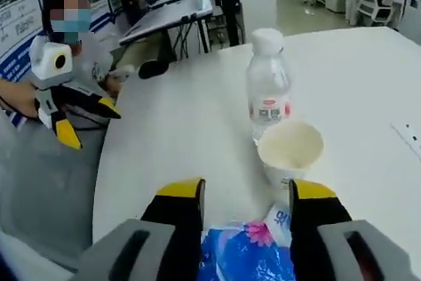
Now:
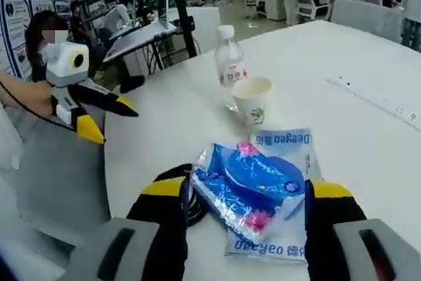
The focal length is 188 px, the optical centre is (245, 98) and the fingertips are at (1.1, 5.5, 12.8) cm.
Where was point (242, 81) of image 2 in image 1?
[280, 127]
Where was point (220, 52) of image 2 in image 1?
[257, 66]
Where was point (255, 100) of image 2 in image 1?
[290, 171]
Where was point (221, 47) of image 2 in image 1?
[259, 61]
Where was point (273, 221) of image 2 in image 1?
out of view
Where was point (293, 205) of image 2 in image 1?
out of view
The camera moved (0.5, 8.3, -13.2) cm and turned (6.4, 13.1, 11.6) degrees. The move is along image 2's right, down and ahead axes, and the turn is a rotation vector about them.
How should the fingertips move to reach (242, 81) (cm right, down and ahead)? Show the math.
Same point in image 1: (280, 127)
Lens distortion: small
Corrected for the turn = (280, 127) rotated by (-6.4, -13.1, -11.6) degrees = (244, 145)
Parallax in y = 145 − 81 = 64 px
Pixels from centre = 145 − 98 = 47 px
Depth = (focal length × move down − pixels from centre × move ahead) / parallax = (188 × 8.3 − 47 × (-13.2)) / 64 = (1560.4 − (-620.4)) / 64 = 2180.8 / 64 = 34.1 cm
Right of the camera = (x − centre x) × depth / focal length = (242 − 245) × 34.1 / 188 = -0.5 cm
Down from the camera = (y − centre y) × depth / focal length = (81 − 98) × 34.1 / 188 = -3.1 cm
Offset = (right, down, depth) − fingertips = (-0.5, -3.1, 34.1) − (1.1, 5.5, 12.8) = (-1.6, -8.6, 21.3) cm
Would closing now pinch that exact spot? no
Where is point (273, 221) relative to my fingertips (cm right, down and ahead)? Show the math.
Same point in image 1: out of view, so can't triangulate
Estimated depth ≈ 18.5 cm
Right of the camera ≈ 3.3 cm
Down from the camera ≈ 14.6 cm
Offset = (right, down, depth) − fingertips = (3.3, 14.6, 18.5) − (1.1, 5.5, 12.8) = (2.2, 9.1, 5.7) cm
Would closing now pinch that exact spot? no
